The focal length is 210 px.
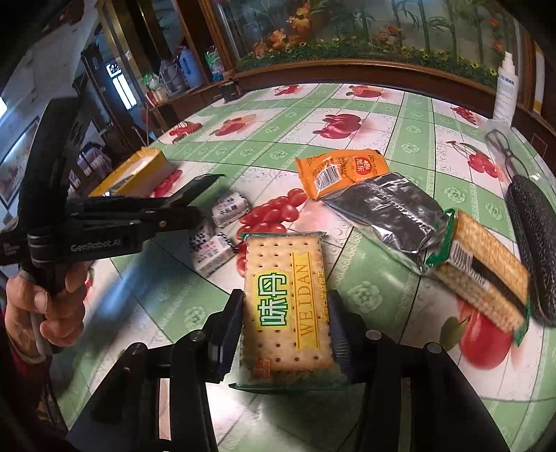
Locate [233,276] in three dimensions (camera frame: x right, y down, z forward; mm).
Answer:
(-38, 28, 157)

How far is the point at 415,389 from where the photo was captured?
2.08 inches

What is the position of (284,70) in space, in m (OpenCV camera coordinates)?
(0.004, -0.968, 0.948)

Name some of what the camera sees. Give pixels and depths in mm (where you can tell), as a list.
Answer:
- dark case (537, 250)
- orange packet (342, 169): 177 mm
- cracker pack (487, 278)
- silver packet (389, 216): 130 mm

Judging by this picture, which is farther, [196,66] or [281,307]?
[196,66]

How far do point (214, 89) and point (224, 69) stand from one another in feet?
0.542

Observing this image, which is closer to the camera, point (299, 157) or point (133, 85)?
point (299, 157)

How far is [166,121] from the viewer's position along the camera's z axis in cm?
168.2

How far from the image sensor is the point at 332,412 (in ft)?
0.289

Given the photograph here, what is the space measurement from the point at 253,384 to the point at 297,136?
11.06 inches

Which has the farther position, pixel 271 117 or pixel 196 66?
pixel 196 66

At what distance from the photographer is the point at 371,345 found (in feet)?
0.229

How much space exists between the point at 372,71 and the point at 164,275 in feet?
3.810

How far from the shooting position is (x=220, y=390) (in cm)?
10.8

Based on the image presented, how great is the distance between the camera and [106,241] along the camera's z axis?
3.53 inches

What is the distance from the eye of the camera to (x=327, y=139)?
247 millimetres

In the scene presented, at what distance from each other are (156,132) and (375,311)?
8.598 ft

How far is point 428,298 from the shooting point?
0.367 ft
